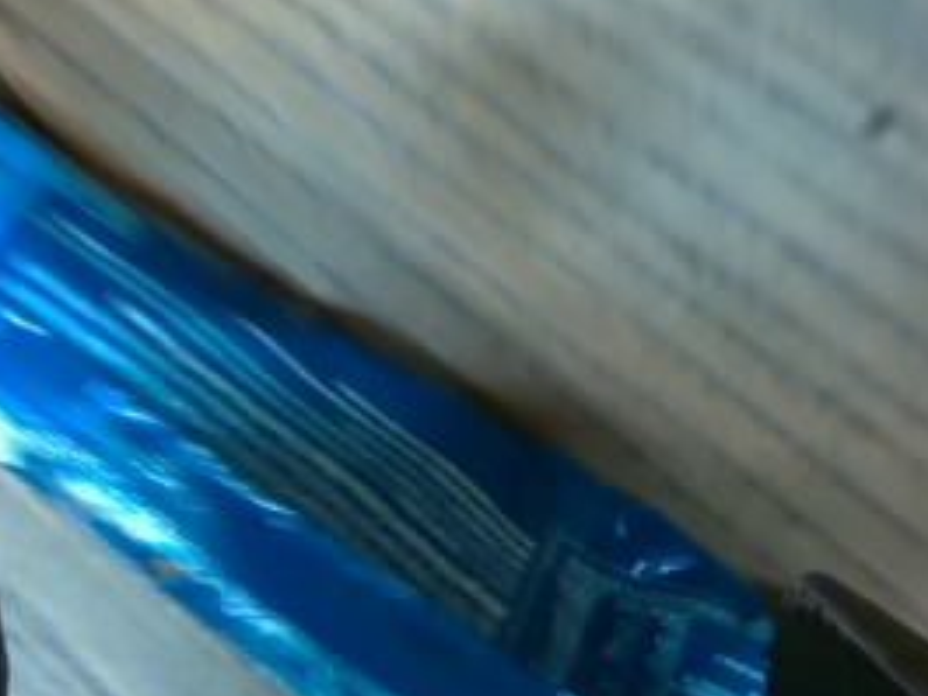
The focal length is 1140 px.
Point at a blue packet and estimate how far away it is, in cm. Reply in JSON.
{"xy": [495, 617], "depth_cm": 18.0}
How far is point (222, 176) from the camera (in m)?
0.19
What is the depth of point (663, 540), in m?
0.18
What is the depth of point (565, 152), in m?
0.18
